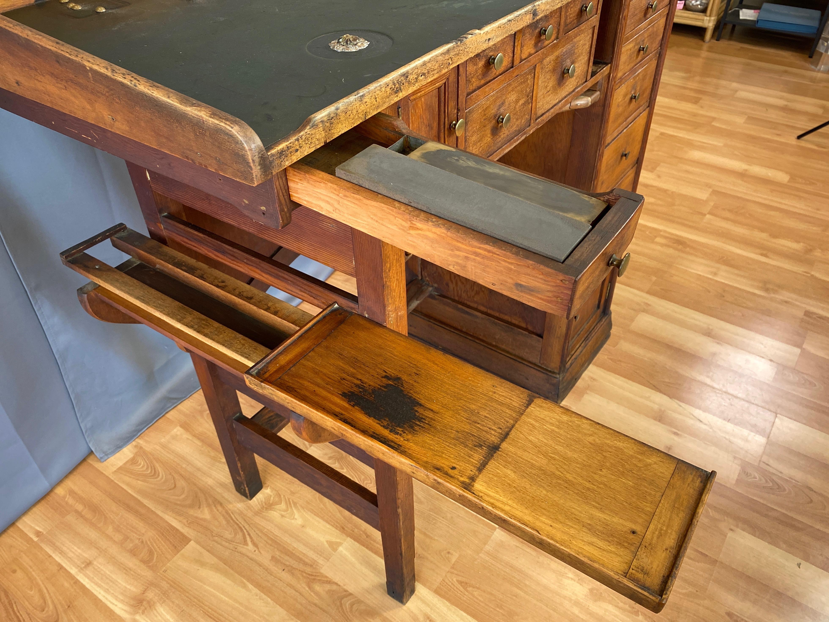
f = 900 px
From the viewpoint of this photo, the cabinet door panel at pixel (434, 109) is 139 centimeters away.
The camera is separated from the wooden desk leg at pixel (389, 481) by 133 centimeters.
